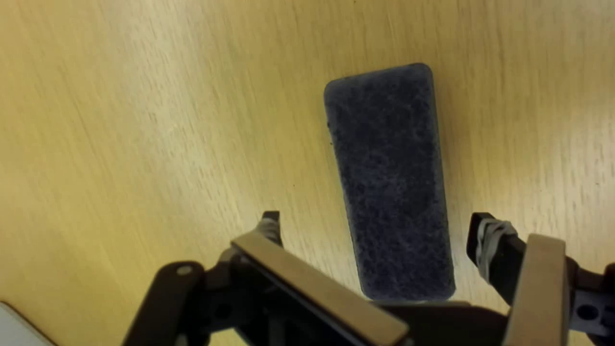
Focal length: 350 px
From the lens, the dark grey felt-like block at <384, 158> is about 17 centimetres away.
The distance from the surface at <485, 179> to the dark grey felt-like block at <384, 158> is 6 centimetres.
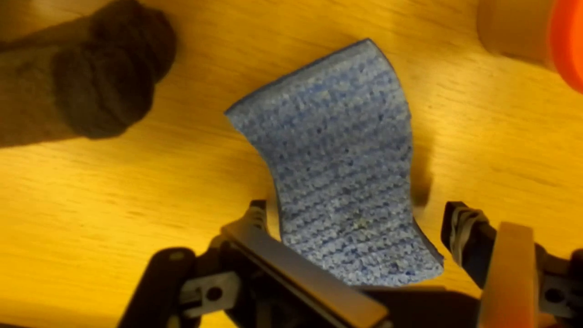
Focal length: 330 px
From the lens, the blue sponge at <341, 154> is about 14 centimetres away.
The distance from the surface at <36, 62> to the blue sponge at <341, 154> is 10 centimetres.
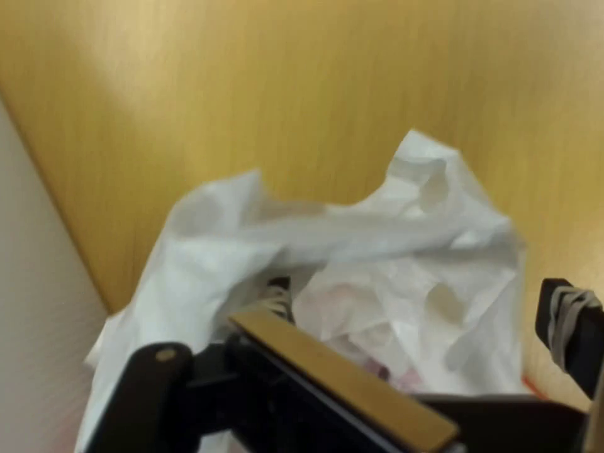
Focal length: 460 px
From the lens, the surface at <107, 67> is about 36 centimetres away.
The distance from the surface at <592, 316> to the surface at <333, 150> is 23 centimetres.
